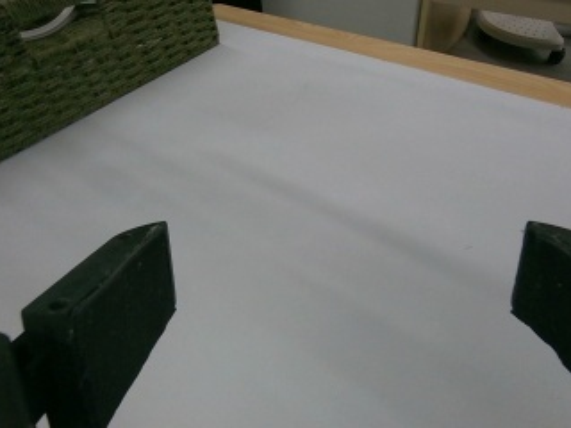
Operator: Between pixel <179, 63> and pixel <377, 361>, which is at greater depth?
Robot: Pixel <179, 63>
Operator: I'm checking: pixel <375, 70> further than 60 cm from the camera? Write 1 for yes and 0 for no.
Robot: 0
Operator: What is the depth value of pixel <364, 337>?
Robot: 22.8 cm
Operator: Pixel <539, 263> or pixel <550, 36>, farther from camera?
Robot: Pixel <550, 36>
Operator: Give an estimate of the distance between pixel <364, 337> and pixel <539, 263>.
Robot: 15.9 cm
